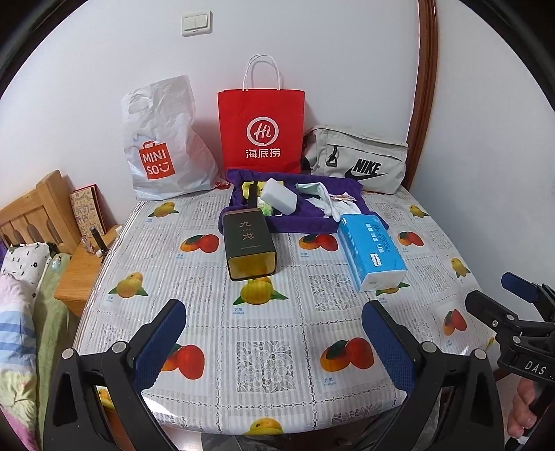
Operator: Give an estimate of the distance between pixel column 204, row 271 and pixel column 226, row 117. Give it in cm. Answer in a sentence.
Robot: The vector from pixel column 204, row 271 to pixel column 226, row 117 has a length of 39.4cm.
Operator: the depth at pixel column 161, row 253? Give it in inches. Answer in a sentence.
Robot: The depth of pixel column 161, row 253 is 15.8in.
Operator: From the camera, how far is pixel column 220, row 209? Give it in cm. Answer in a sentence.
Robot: Along the camera's viewing axis, pixel column 220, row 209 is 52.0cm out.
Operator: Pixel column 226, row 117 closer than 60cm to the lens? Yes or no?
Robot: yes
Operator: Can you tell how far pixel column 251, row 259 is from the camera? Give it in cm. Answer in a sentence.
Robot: Measured from the camera, pixel column 251, row 259 is 33.5cm away.
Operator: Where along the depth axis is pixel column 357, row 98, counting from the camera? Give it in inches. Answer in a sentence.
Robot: Pixel column 357, row 98 sits 22.5in from the camera.
